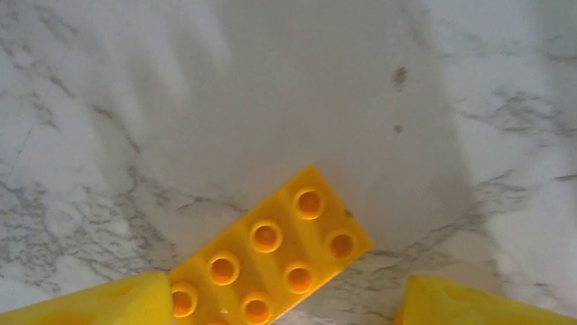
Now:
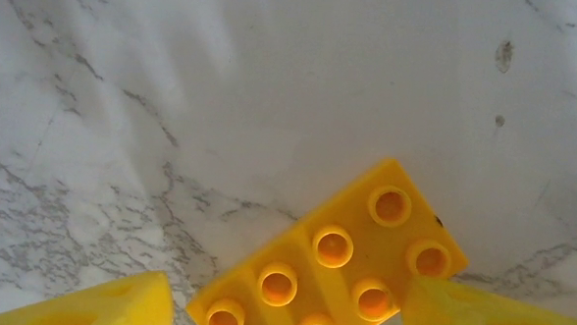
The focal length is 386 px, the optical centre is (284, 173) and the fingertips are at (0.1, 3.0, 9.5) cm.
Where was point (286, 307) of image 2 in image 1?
[230, 286]
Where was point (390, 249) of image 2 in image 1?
[310, 237]
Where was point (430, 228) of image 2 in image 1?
[340, 218]
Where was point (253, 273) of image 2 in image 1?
[204, 259]
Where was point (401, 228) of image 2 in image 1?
[318, 219]
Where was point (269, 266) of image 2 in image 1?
[216, 254]
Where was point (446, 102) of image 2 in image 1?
[356, 116]
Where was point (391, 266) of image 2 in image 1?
[311, 250]
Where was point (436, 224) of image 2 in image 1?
[345, 215]
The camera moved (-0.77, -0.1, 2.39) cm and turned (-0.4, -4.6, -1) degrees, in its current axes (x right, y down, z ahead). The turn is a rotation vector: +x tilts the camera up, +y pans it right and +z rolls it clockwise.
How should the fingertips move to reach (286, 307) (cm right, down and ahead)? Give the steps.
Same point in image 1: (230, 286)
Lens distortion: small
With the camera's turn undone = (230, 286) rotated by (0.4, 4.6, 1) degrees = (259, 281)
Shift in x = 259 − 286 = -27 px
Pixels from centre = 259 − 284 = -25 px
Depth = (focal length × move right − pixels from centre × move ahead) / shift = (386 × (-0.77) − (-25) × 2.39) / (-27) = (-297.22 − (-59.75)) / (-27) = -237.47 / (-27) = 8.8 cm
Right of the camera = (x − centre x) × depth / focal length = (286 − 284) × 8.8 / 386 = 0.0 cm
Down from the camera = (y − centre y) × depth / focal length = (307 − 173) × 8.8 / 386 = 3.1 cm
From the fingertips = (right, down, depth) − fingertips = (0.0, 3.1, 8.8) − (0.1, 3.0, 9.5) = (-0.1, 0.1, -0.7) cm
Would the fingertips close on that exact spot? yes
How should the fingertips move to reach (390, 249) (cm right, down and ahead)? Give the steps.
Same point in image 1: (310, 237)
Lens distortion: small
With the camera's turn undone = (310, 237) rotated by (0.4, 4.6, 1) degrees = (340, 235)
Shift in x = 340 − 390 = -50 px
Pixels from centre = 340 − 284 = 56 px
Depth = (focal length × move right − pixels from centre × move ahead) / shift = (386 × (-0.77) − 56 × 2.39) / (-50) = (-297.22 − 133.84) / (-50) = -431.06 / (-50) = 8.6 cm
Right of the camera = (x − centre x) × depth / focal length = (390 − 284) × 8.6 / 386 = 2.4 cm
Down from the camera = (y − centre y) × depth / focal length = (249 − 173) × 8.6 / 386 = 1.7 cm
From the fingertips = (right, down, depth) − fingertips = (2.4, 1.7, 8.6) − (0.1, 3.0, 9.5) = (2.3, -1.3, -0.9) cm
Would the fingertips close on that exact spot? maybe
